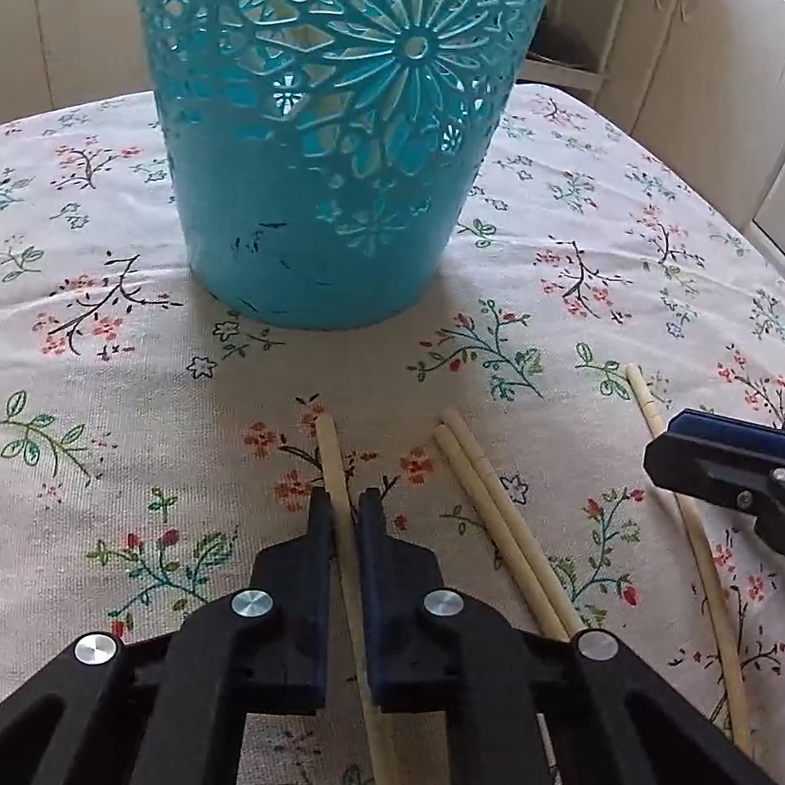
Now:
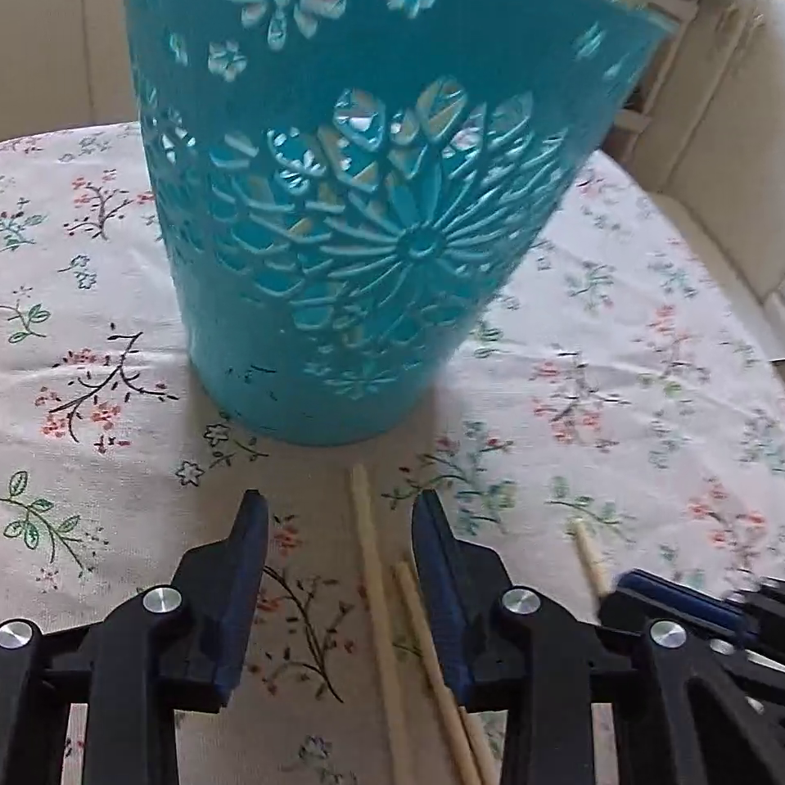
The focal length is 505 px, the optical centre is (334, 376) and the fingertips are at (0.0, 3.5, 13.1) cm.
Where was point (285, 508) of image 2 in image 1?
[308, 389]
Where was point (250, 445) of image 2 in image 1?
[262, 336]
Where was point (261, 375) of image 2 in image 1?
[270, 234]
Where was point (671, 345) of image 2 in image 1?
[662, 237]
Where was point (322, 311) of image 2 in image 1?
[329, 133]
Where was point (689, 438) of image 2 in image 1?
[699, 312]
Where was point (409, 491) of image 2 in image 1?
[435, 363]
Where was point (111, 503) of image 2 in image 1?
[118, 406]
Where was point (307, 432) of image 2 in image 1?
[321, 311]
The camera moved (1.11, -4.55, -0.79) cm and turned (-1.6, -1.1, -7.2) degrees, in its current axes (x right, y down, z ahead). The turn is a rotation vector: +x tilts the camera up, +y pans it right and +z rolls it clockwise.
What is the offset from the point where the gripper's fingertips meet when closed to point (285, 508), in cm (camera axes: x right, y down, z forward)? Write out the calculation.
In image 1: (308, 389)
Lens distortion: small
Corrected for the turn = (308, 389) rotated by (1.6, 1.1, 7.2) degrees = (317, 372)
Parallax in y = 372 - 508 = -136 px
Pixels from centre = 372 - 376 = -4 px
Depth = (focal length * move down - pixels from centre * move ahead) / parallax = (505 * (-4.55) - (-4) * (-0.79)) / (-136) = (-2297.75 - 3.16) / (-136) = -2300.91 / (-136) = 16.9 cm
Right of the camera = (x - centre x) * depth / focal length = (285 - 334) * 16.9 / 505 = -1.6 cm
Down from the camera = (y - centre y) * depth / focal length = (508 - 376) * 16.9 / 505 = 4.4 cm
Offset = (right, down, depth) - fingertips = (-1.6, 4.4, 16.9) - (0.0, 3.5, 13.1) = (-1.6, 0.9, 3.8) cm
Between the fingers? no
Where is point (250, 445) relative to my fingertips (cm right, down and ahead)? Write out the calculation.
In image 1: (262, 336)
Lens distortion: small
Corrected for the turn = (262, 336) rotated by (1.6, 1.1, 7.2) degrees = (278, 314)
Parallax in y = 314 - 445 = -131 px
Pixels from centre = 314 - 376 = -62 px
Depth = (focal length * move down - pixels from centre * move ahead) / parallax = (505 * (-4.55) - (-62) * (-0.79)) / (-131) = (-2297.75 - 48.98) / (-131) = -2346.73 / (-131) = 17.9 cm
Right of the camera = (x - centre x) * depth / focal length = (250 - 334) * 17.9 / 505 = -3.0 cm
Down from the camera = (y - centre y) * depth / focal length = (445 - 376) * 17.9 / 505 = 2.4 cm
Offset = (right, down, depth) - fingertips = (-3.0, 2.4, 17.9) - (0.0, 3.5, 13.1) = (-3.0, -1.1, 4.8) cm
Between the fingers? no
